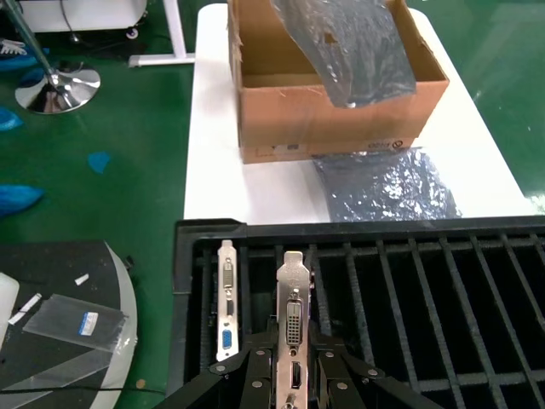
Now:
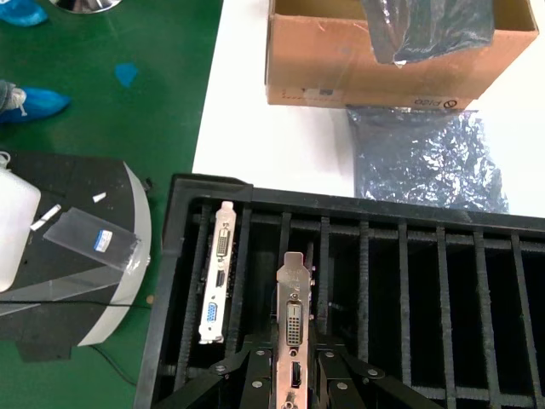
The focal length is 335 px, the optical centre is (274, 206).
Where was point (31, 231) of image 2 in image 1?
[9, 325]
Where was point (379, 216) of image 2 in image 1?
[358, 235]
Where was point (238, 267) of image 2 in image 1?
[243, 299]
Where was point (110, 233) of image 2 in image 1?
[95, 315]
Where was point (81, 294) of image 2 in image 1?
[67, 386]
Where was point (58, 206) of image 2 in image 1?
[38, 295]
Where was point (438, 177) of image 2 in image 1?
[401, 204]
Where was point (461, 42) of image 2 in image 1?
[393, 91]
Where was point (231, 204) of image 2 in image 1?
[230, 241]
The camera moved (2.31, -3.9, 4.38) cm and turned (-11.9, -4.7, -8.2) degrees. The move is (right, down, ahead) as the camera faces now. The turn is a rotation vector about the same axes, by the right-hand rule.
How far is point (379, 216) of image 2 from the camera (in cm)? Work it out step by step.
In image 1: (358, 235)
Lens distortion: small
Without the rotation = (358, 235) rotated by (11.9, 4.7, 8.2) degrees = (388, 179)
Parallax in y = 179 - 216 = -37 px
Pixels from centre = 179 - 206 = -27 px
Depth = (focal length * move down - pixels from centre * move ahead) / parallax = (335 * (-3.9) - (-27) * 4.38) / (-37) = (-1306.5 - (-118.26)) / (-37) = -1188.24 / (-37) = 32.1 cm
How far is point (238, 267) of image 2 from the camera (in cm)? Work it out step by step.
In image 1: (243, 299)
Lens distortion: small
Without the rotation = (243, 299) rotated by (11.9, 4.7, 8.2) degrees = (264, 224)
Parallax in y = 224 - 267 = -43 px
Pixels from centre = 224 - 206 = 18 px
Depth = (focal length * move down - pixels from centre * move ahead) / parallax = (335 * (-3.9) - 18 * 4.38) / (-43) = (-1306.5 - 78.84) / (-43) = -1385.34 / (-43) = 32.2 cm
